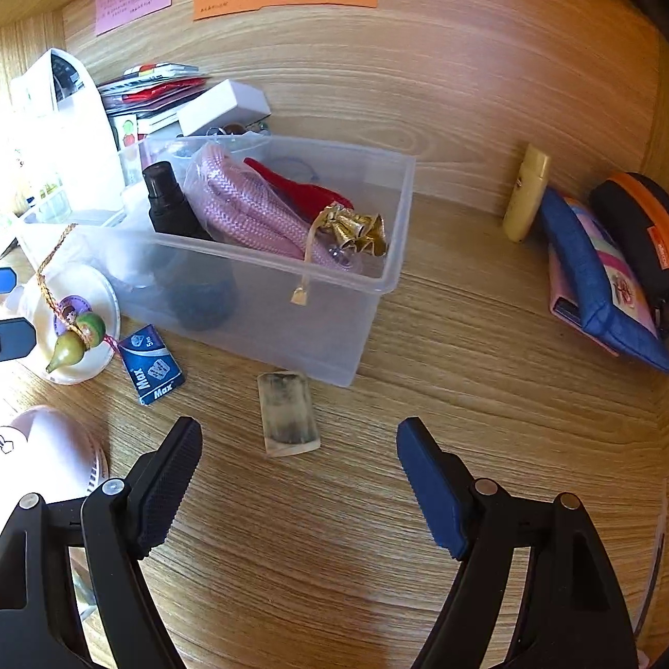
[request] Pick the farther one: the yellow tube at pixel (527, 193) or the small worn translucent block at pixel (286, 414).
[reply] yellow tube
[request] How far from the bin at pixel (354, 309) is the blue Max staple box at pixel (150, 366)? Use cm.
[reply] 11.5
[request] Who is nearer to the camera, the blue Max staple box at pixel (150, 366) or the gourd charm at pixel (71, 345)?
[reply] gourd charm
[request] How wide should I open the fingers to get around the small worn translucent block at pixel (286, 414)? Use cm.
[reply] 2.4
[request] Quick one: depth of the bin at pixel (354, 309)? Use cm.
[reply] 11.3
